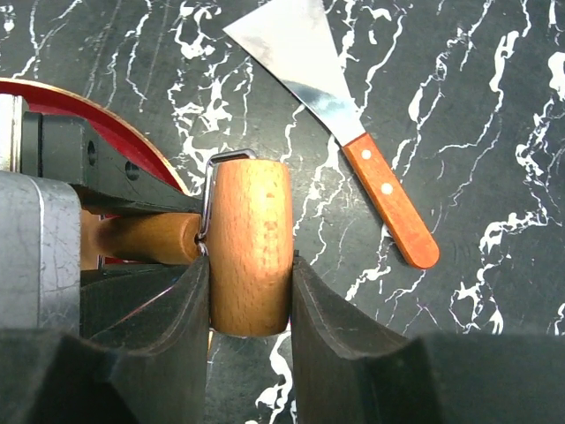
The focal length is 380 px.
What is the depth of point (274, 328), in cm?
12.6
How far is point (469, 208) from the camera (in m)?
0.31
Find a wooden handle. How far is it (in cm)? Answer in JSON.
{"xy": [411, 234], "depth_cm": 29.4}
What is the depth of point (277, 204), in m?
0.13
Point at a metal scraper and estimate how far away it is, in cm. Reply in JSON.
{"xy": [283, 34], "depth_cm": 29.5}
